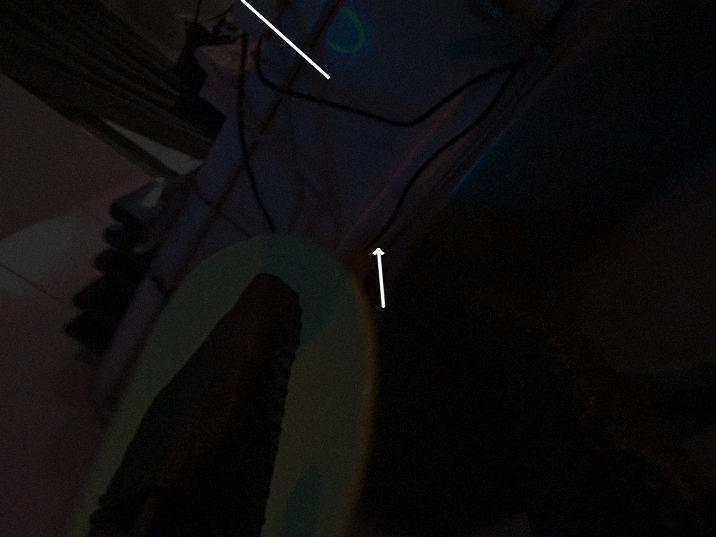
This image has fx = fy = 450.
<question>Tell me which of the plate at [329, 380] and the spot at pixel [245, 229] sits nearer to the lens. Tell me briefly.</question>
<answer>The plate at [329, 380], by the look of it.</answer>
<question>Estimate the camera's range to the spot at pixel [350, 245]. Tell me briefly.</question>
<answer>Its depth is about 0.588 m.</answer>
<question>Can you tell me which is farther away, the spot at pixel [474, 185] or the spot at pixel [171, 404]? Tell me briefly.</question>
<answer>The spot at pixel [474, 185] lies farther out.</answer>
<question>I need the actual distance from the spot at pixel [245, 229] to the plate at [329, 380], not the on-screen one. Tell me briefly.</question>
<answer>Around 0.475 m.</answer>
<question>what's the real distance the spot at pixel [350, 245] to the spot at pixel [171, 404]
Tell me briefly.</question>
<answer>It's about 0.527 m.</answer>
